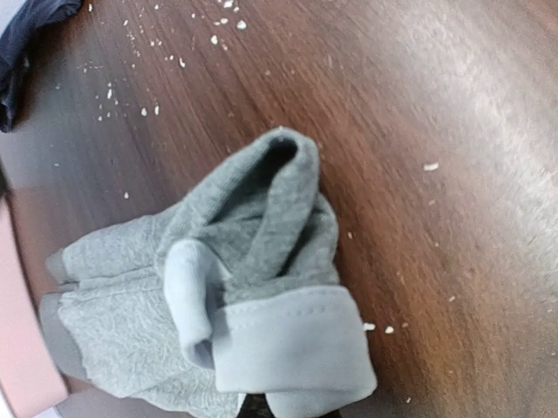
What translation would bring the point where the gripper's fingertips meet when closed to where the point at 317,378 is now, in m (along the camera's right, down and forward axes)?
(0.007, -0.011, -0.025)

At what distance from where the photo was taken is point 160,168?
0.388ft

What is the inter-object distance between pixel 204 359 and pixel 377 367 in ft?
0.181

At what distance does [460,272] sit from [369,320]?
0.032 metres

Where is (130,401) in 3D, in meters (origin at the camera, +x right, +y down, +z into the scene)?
(-0.113, 0.133, 0.162)

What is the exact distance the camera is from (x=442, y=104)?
0.070 m

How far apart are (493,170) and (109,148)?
0.556 feet

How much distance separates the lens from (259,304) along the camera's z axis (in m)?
0.076

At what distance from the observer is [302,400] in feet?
0.215

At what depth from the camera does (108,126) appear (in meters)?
0.136

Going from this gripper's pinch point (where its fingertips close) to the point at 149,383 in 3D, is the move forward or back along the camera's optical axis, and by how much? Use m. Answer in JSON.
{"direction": "forward", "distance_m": 0.026}

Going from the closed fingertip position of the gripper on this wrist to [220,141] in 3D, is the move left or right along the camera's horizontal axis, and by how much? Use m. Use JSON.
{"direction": "left", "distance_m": 0.025}

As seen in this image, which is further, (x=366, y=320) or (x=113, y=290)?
(x=113, y=290)

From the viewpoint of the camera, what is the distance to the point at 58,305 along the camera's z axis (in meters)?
0.127

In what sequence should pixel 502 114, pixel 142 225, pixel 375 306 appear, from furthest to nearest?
pixel 142 225
pixel 375 306
pixel 502 114

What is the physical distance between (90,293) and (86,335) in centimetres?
2.5

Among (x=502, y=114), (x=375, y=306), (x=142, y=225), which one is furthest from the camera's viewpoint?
(x=142, y=225)

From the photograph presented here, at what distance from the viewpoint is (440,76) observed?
6.9 cm

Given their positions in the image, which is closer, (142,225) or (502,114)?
(502,114)

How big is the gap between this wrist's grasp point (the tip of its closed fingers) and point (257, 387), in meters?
0.028

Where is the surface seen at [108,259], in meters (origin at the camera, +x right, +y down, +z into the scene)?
(-0.088, 0.020, 0.126)

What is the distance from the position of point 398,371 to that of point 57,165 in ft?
0.809

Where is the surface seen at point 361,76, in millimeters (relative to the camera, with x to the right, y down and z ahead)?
(22, -42, 79)

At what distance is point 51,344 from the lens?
13.2cm

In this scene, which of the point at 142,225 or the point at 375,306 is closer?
the point at 375,306

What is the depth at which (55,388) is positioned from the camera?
0.719 ft
